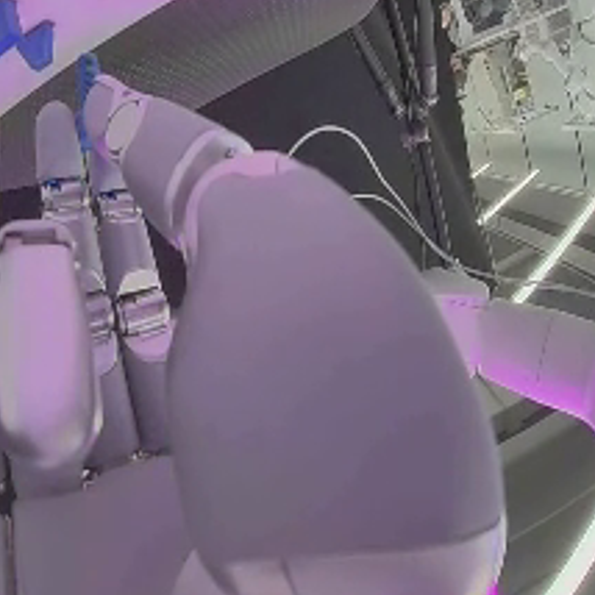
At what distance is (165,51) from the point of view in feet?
0.967

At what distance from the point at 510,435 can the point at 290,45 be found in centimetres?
402.5

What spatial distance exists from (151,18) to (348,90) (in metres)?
0.489

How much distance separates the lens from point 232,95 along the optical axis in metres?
0.597

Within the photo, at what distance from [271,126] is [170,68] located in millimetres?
303

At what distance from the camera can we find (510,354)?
45.0 centimetres

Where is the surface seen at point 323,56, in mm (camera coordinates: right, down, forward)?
(59, -338, 614)

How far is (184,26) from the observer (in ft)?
0.869

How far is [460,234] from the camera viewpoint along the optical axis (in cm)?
148.4

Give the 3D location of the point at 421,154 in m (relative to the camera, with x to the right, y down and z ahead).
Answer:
(0.235, -0.202, 0.662)

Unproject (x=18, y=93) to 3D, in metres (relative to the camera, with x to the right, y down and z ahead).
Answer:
(-0.194, -0.113, 0.195)

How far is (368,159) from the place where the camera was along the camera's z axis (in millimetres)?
687

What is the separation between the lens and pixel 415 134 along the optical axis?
65.0 cm

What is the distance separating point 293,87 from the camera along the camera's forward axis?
617 millimetres

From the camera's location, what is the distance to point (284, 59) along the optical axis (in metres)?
0.562
